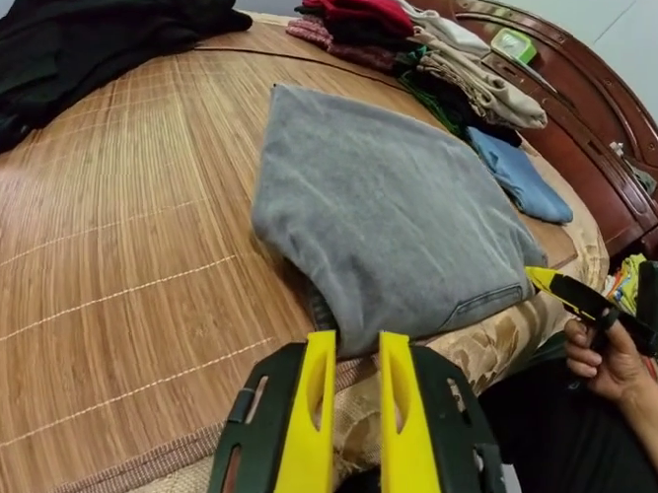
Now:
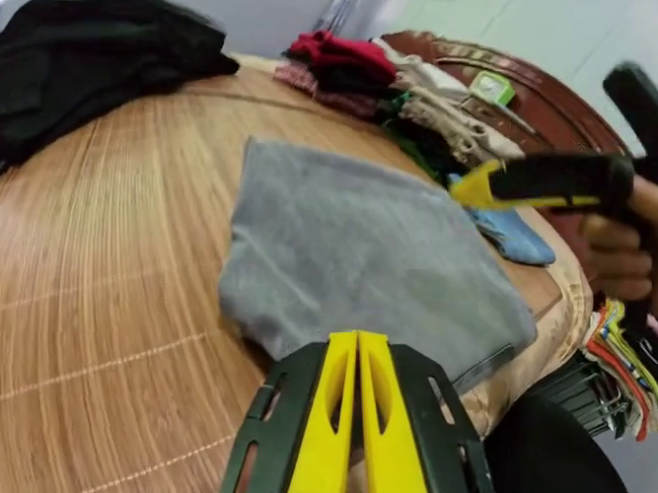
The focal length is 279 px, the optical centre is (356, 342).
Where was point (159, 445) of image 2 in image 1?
[196, 350]
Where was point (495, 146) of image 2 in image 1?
[515, 101]
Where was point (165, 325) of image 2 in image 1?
[200, 250]
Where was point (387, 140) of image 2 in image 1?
[404, 92]
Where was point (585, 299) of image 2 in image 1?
[601, 261]
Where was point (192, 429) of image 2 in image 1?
[226, 336]
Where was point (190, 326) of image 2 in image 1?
[223, 250]
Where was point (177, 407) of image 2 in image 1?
[212, 317]
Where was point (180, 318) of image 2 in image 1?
[213, 243]
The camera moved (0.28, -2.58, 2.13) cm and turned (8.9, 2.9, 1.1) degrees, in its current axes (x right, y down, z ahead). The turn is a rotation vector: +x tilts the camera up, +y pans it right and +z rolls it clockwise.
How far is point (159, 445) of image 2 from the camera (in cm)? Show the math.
Same point in image 1: (196, 350)
Lens distortion: too large to triangulate
Depth ≈ 12.2 cm
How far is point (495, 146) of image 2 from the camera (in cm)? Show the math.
Same point in image 1: (515, 101)
Lens distortion: too large to triangulate
Depth ≈ 61.4 cm
